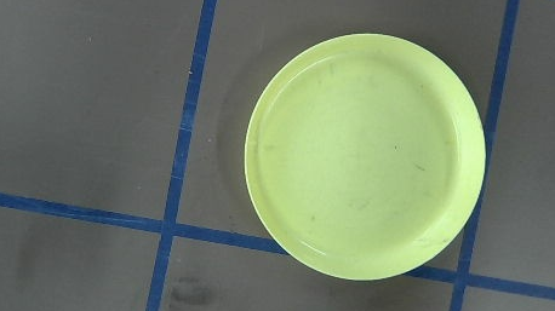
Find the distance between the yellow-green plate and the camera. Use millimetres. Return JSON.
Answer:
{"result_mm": 431}
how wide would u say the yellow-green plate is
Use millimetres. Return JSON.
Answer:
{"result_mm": 183}
